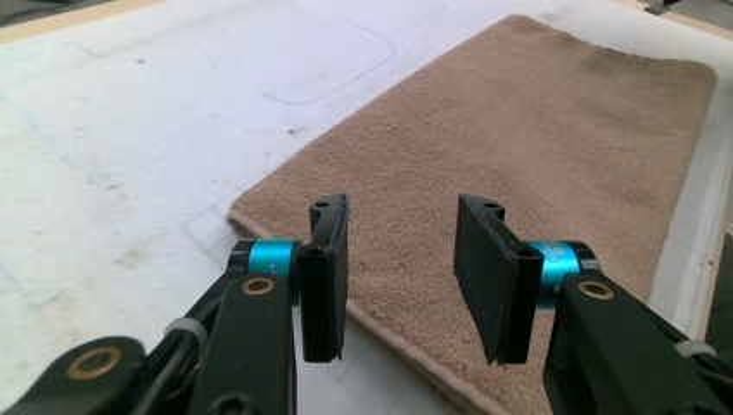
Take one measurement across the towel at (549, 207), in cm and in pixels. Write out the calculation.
Real size ≈ 21.1 cm
Opposite edges: (394, 87), (651, 286)
Apparent size = √((651 − 394)² + (286 − 87)²) = 325 px
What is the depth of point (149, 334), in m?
0.165
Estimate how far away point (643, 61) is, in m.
0.357
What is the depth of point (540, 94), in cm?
31.7
